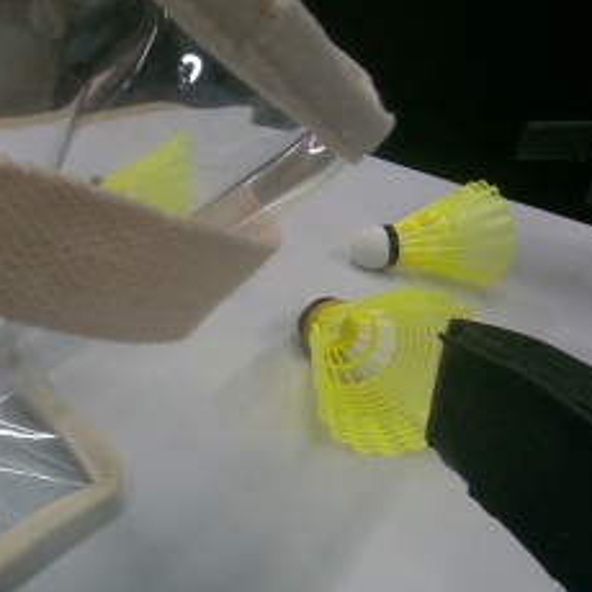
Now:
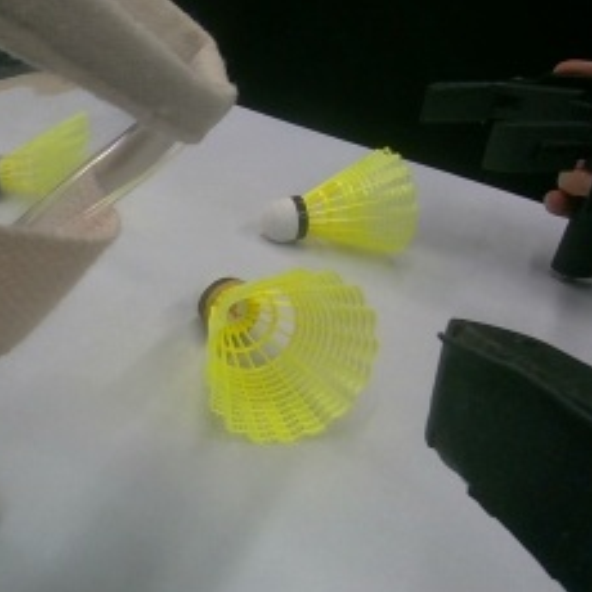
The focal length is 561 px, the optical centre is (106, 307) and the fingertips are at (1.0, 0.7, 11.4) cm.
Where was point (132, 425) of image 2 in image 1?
[240, 429]
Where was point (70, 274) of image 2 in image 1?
[239, 273]
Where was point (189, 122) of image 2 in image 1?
[359, 144]
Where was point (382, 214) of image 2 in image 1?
[476, 246]
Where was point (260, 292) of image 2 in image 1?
[362, 311]
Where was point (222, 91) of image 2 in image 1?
[387, 119]
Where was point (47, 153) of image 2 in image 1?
[150, 178]
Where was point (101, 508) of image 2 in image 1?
[217, 500]
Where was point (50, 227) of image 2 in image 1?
[222, 227]
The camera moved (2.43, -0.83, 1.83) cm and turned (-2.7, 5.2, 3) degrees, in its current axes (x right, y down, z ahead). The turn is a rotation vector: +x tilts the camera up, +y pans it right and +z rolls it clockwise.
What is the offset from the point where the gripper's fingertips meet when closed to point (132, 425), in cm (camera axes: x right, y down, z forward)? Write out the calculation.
In image 1: (240, 429)
Lens distortion: small
With the camera's turn undone = (240, 429) rotated by (2.7, -5.2, -3) degrees = (192, 394)
Parallax in x = 192 - 132 = 60 px
Pixels from centre = 192 - 106 = 86 px
Depth = (focal length · move right - pixels from centre · move ahead) / parallax = (561 · 2.43 - 86 · 1.83) / 60 = (1363.23 - 157.38) / 60 = 1205.85 / 60 = 20.1 cm
Right of the camera = (x - centre x) · depth / focal length = (132 - 106) · 20.1 / 561 = 0.9 cm
Down from the camera = (y - centre y) · depth / focal length = (425 - 307) · 20.1 / 561 = 4.2 cm
Offset = (right, down, depth) - fingertips = (0.9, 4.2, 20.1) - (1.0, 0.7, 11.4) = (-0.1, 3.5, 8.7) cm
Between the fingers? no
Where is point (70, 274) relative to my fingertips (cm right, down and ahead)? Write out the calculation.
In image 1: (239, 273)
Lens distortion: small
With the camera's turn undone = (239, 273) rotated by (2.7, -5.2, -3) degrees = (184, 242)
Parallax in x = 184 - 70 = 114 px
Pixels from centre = 184 - 106 = 78 px
Depth = (focal length · move right - pixels from centre · move ahead) / parallax = (561 · 2.43 - 78 · 1.83) / 114 = (1363.23 - 142.74) / 114 = 1220.49 / 114 = 10.7 cm
Right of the camera = (x - centre x) · depth / focal length = (70 - 106) · 10.7 / 561 = -0.7 cm
Down from the camera = (y - centre y) · depth / focal length = (274 - 307) · 10.7 / 561 = -0.6 cm
Offset = (right, down, depth) - fingertips = (-0.7, -0.6, 10.7) - (1.0, 0.7, 11.4) = (-1.7, -1.3, -0.7) cm
Between the fingers? maybe
